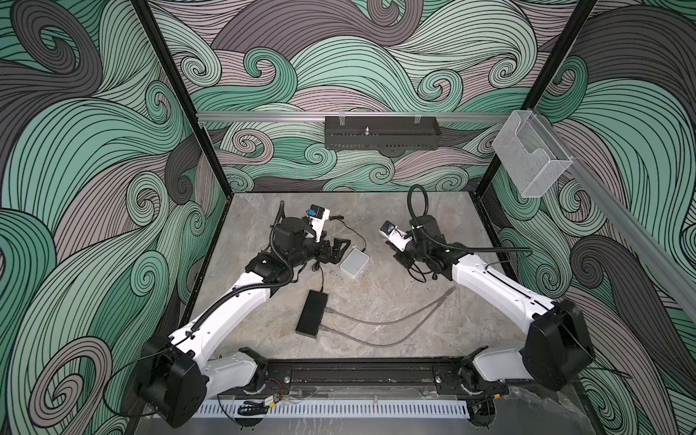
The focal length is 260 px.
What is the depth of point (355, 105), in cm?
97.0
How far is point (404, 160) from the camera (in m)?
1.172
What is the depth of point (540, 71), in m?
0.875
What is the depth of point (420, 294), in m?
0.926
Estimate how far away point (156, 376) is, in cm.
41.9
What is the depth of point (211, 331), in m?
0.436
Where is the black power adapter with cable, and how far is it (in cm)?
(315, 267), 98.5 cm
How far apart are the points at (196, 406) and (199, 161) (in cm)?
87.8
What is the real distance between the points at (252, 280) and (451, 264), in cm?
42.5
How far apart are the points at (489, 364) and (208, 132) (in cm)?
118.1
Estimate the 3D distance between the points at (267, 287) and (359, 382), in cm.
45.1
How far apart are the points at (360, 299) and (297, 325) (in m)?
0.225
